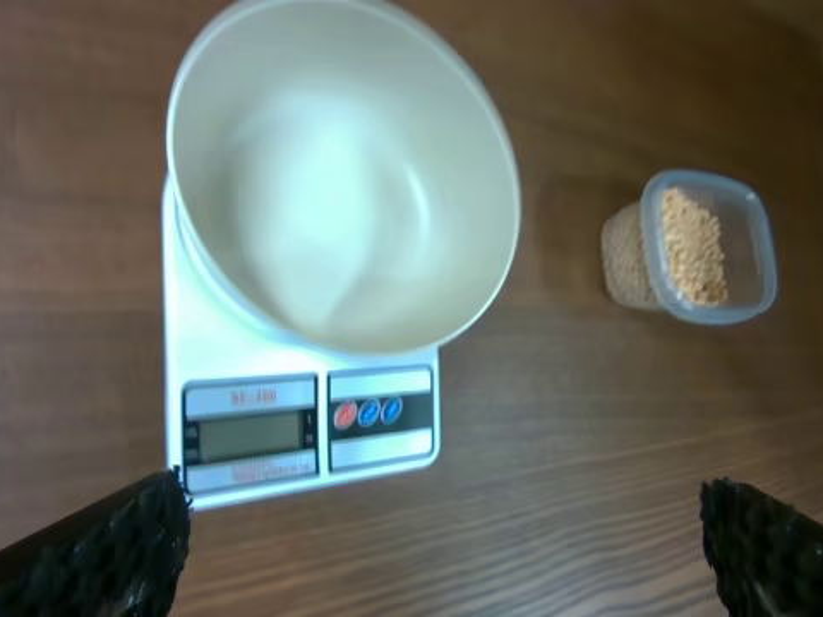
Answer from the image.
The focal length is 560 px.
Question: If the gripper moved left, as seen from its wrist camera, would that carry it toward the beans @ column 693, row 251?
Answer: no

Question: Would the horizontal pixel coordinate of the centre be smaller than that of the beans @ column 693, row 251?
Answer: yes

